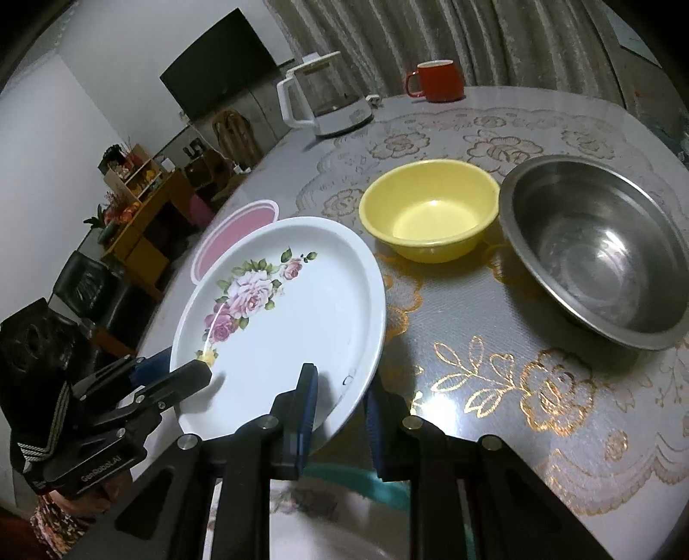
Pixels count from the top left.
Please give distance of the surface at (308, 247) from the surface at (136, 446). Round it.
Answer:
15 cm
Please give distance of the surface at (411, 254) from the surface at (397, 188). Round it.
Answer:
9 cm
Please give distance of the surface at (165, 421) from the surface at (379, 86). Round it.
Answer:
182 cm
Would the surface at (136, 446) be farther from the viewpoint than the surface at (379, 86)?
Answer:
no
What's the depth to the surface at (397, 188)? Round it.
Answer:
23 cm
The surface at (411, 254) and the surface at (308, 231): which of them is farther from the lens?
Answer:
the surface at (411, 254)
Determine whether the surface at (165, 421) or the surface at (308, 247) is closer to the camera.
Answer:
the surface at (308, 247)
